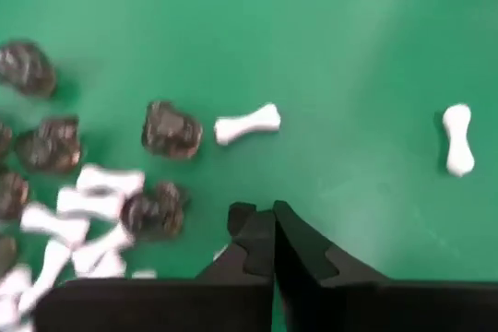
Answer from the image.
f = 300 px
Question: Find the offset of the lone bone located at column 456, row 138 from the fingertip point, expressed in the gripper frame. Measure in centimeters. Answer in JSON. Use signs: + is right and up and forward.
Answer: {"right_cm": 7.4, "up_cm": 2.4, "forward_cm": 2.0}

Question: Verify: TCP axis passes within 1.8 centimeters of the white bone located at column 247, row 124. Answer in JSON.
Answer: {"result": false}

Question: The dark skull located at column 155, row 211 on the left side of the tool? Answer in JSON.
Answer: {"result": true}

Question: How much does the wrist need to advance for the fingertips to be even with the white bone located at column 247, row 124 (centimeters)? Answer in JSON.
Answer: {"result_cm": 1.0}

Question: In the wrist camera, up or down from the end effector centerline, how far is the dark skull located at column 155, row 211 (centimeters)? Answer in JSON. Use signs: + is up.
Answer: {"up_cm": 0.8}

